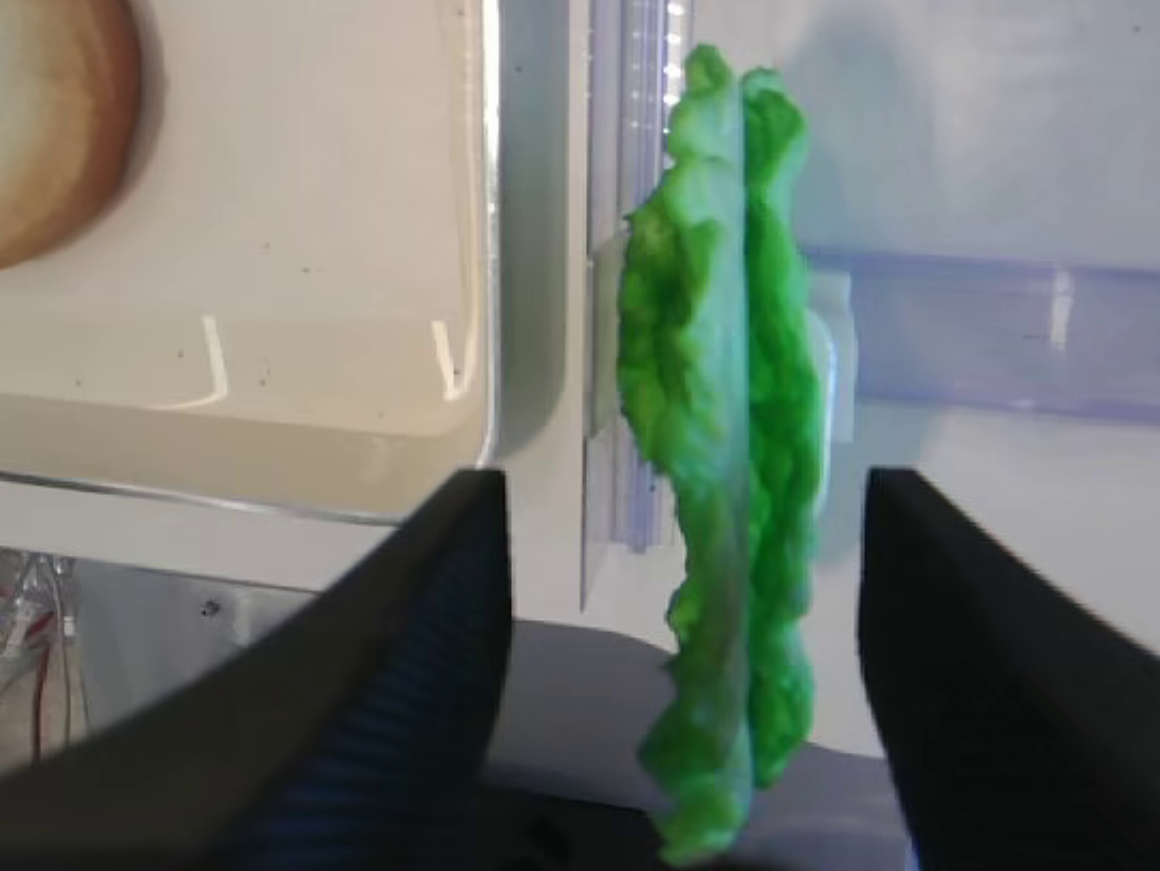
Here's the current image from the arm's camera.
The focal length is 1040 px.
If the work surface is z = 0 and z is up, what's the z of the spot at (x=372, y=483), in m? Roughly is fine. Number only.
0.02
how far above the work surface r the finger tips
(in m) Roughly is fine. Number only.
0.11
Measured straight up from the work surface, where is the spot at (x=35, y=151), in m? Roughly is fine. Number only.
0.02
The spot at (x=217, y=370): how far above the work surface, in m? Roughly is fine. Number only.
0.00
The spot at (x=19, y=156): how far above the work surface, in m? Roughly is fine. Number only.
0.02
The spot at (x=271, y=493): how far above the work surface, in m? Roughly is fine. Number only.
0.02
